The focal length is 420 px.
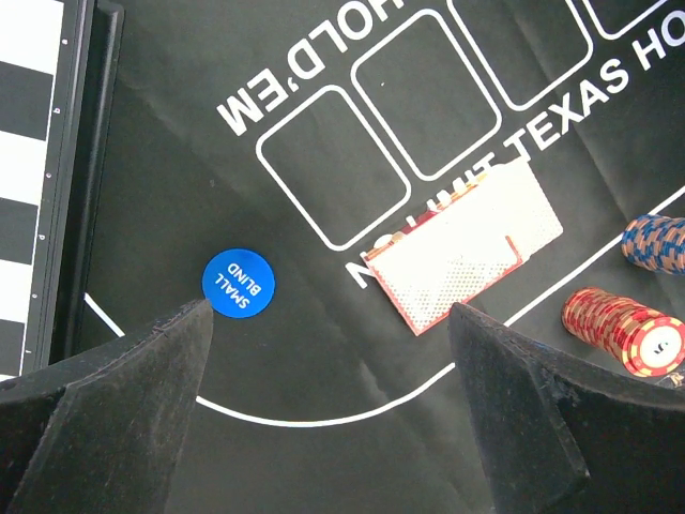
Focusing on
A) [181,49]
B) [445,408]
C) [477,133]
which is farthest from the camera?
[445,408]

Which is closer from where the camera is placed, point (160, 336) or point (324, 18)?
point (160, 336)

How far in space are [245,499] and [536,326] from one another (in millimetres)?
267

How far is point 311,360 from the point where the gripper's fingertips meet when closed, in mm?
171

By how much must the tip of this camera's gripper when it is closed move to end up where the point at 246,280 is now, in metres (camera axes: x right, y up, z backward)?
(-0.059, 0.005, -0.140)

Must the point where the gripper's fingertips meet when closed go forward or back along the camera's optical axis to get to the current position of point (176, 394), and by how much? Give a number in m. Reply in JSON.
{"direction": "back", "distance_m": 0.031}

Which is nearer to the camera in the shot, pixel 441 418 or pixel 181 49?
pixel 181 49

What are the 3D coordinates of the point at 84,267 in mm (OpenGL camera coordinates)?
(-166, -5, -276)

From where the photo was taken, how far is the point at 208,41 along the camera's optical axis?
0.851 feet

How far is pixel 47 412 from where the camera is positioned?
0.067 m

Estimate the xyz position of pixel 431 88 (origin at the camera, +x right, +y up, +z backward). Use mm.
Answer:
(65, 115, -280)

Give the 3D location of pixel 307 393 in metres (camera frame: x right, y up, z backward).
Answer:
(-0.020, -0.100, -0.316)

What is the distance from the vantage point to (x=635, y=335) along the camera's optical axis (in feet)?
0.854

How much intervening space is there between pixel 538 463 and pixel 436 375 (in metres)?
0.247

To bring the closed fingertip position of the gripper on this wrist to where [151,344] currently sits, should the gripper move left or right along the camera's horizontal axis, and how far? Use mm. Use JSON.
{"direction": "left", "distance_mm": 43}

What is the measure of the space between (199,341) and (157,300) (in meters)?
0.170

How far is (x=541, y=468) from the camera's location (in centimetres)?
8.4

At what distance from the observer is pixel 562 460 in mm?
75

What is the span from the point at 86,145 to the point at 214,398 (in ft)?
0.629

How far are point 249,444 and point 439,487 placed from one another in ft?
0.532

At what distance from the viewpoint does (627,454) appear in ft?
0.192

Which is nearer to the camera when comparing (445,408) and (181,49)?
(181,49)

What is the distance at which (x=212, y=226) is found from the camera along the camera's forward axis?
28.3 centimetres

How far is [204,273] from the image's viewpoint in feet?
0.936

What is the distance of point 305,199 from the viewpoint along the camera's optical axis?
28.6cm

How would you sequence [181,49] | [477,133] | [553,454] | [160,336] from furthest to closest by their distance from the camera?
1. [477,133]
2. [181,49]
3. [160,336]
4. [553,454]
